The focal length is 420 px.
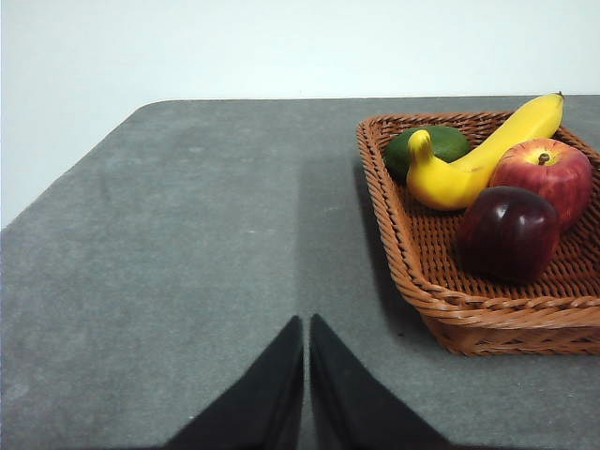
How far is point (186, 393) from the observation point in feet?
0.789

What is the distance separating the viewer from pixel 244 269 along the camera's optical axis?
0.333 m

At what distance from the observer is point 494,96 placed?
2.329 feet

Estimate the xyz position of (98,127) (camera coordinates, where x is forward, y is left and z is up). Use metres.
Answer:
(0.729, 0.354, 0.167)

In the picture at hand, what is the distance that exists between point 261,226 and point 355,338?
15.2cm

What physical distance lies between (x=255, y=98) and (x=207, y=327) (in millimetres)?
511

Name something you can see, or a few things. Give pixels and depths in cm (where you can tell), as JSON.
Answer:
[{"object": "red apple", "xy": [545, 174], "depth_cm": 30.4}, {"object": "dark maroon plum", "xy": [508, 232], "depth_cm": 26.6}, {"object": "green fruit", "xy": [436, 145]}, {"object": "yellow banana", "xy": [479, 158], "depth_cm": 36.5}, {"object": "brown wicker basket", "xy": [473, 313], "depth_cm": 20.8}]

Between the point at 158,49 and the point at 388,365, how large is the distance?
612 millimetres

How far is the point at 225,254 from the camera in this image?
350 millimetres

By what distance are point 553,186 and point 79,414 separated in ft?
1.084

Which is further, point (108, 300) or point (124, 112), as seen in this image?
point (124, 112)

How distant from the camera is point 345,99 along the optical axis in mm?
709

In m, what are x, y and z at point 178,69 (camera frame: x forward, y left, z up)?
(0.682, 0.205, 0.249)

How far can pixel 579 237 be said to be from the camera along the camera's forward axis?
333 millimetres

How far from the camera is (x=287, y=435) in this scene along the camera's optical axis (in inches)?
3.58

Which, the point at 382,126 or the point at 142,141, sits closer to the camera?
the point at 382,126

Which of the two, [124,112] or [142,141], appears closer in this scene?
[142,141]

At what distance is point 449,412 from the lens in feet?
0.750
